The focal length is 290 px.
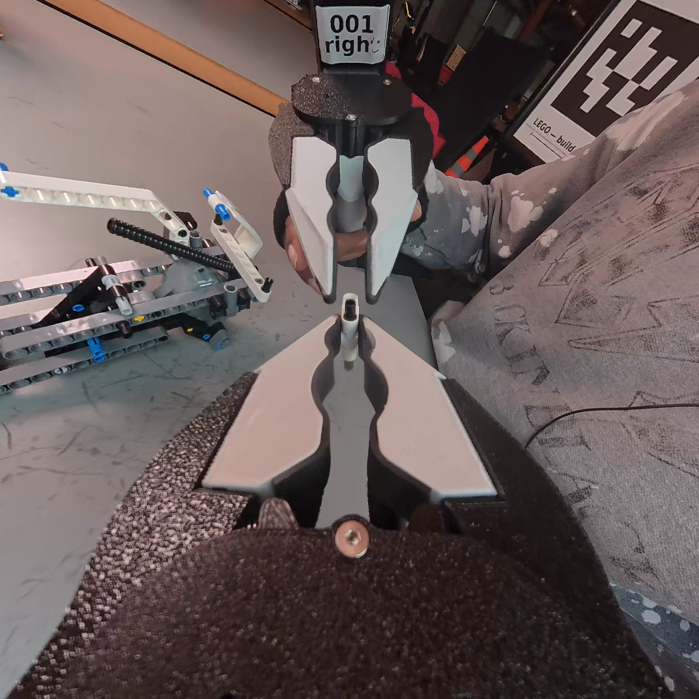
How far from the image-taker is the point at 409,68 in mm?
3744

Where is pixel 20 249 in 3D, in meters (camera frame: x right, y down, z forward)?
(-0.219, -0.066, 0.195)

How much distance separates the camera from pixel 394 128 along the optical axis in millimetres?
170

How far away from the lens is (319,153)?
0.531 ft

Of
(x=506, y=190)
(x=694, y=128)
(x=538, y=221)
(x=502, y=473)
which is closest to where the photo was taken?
(x=502, y=473)

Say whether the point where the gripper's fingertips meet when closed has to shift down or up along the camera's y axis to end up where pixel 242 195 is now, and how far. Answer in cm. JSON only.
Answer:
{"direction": "up", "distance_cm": 16.8}

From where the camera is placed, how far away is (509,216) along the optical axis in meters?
0.32

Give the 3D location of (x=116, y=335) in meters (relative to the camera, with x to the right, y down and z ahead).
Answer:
(-0.132, -0.008, 0.167)

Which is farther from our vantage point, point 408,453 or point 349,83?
point 349,83

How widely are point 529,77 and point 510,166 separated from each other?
371 mm

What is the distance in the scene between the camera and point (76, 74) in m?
0.35

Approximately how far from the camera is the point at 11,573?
0.383 feet

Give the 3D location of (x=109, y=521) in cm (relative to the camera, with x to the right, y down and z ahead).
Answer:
(-11.3, 8.1, 13.8)

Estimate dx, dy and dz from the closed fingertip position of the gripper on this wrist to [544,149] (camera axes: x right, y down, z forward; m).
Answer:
(0.392, -0.387, 0.435)

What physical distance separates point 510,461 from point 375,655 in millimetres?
48

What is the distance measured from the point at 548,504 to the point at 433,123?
44.22 inches

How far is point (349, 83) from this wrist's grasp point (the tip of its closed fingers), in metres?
0.15

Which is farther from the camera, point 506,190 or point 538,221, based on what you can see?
point 506,190

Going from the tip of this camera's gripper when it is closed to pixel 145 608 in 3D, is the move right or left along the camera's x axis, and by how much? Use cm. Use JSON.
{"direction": "left", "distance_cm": 3.0}

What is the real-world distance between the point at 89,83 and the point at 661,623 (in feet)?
2.27

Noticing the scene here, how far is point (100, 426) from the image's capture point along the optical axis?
0.517ft

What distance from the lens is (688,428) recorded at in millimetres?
153

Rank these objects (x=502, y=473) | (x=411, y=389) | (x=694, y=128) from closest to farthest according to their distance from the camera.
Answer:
(x=502, y=473) → (x=411, y=389) → (x=694, y=128)

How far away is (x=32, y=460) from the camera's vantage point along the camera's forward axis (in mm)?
138

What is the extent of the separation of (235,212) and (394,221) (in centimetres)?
9.9

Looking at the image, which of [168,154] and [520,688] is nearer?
[520,688]

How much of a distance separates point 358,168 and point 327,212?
0.224 ft
